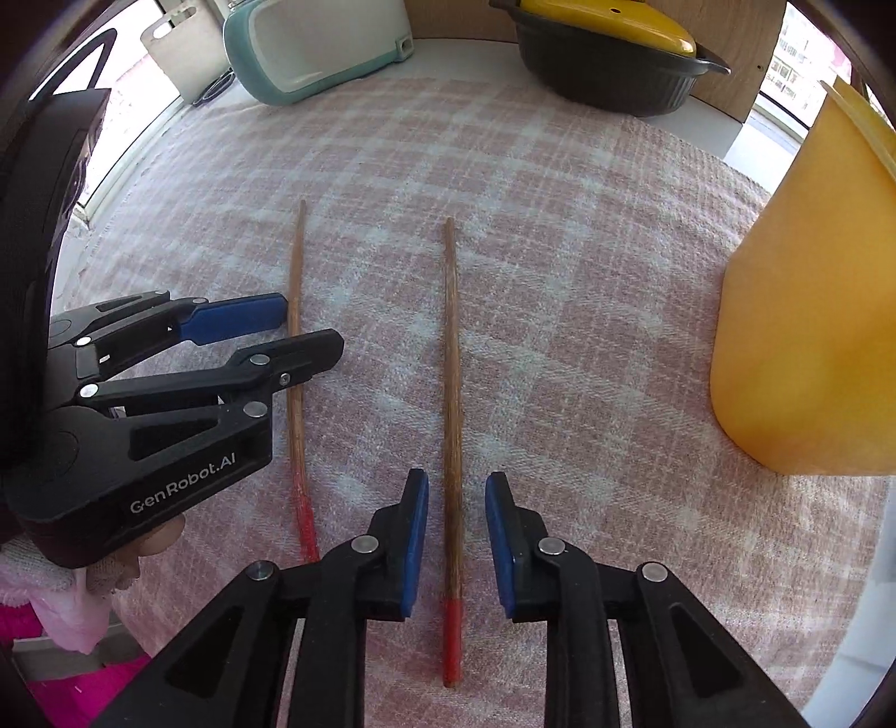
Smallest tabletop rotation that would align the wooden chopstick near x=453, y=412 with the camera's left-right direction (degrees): 90
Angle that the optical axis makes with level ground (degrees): 71
